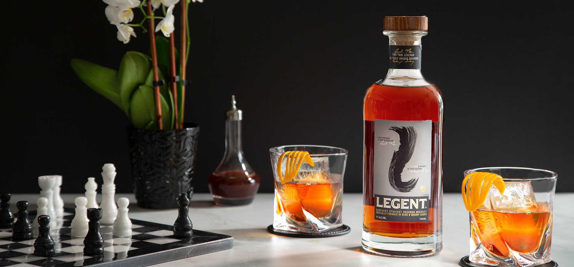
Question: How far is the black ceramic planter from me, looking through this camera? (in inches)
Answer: The black ceramic planter sits about 46.0 inches away.

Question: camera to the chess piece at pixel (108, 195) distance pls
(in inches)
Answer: Roughly 43.0 inches from the viewpoint.

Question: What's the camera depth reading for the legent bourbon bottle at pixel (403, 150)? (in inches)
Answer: That's 37.1 inches.

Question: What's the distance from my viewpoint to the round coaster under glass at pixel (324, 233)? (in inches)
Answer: The round coaster under glass at pixel (324, 233) sits about 40.7 inches away.

